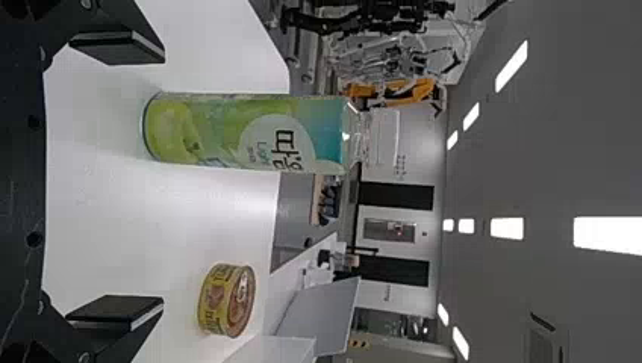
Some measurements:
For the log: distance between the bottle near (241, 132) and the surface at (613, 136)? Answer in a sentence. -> The real-world distance between the bottle near (241, 132) and the surface at (613, 136) is approximately 3517 millimetres.
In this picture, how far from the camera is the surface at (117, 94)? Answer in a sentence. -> Seen from the camera, the surface at (117, 94) lies at a depth of 220 millimetres.
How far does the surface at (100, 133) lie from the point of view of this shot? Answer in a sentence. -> The depth of the surface at (100, 133) is 210 millimetres.
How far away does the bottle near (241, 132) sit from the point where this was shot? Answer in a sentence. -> The bottle near (241, 132) sits 219 millimetres from the camera.
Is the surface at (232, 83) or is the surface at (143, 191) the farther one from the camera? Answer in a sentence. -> From the camera's viewpoint, the farther of the surface at (232, 83) and the surface at (143, 191) is the surface at (232, 83).
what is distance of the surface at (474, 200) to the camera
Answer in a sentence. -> The surface at (474, 200) is at a depth of 6798 millimetres.
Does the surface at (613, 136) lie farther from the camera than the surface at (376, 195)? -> No
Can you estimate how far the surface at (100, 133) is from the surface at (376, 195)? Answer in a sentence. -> The distance separating the surface at (376, 195) and the surface at (100, 133) is roughly 10601 millimetres.
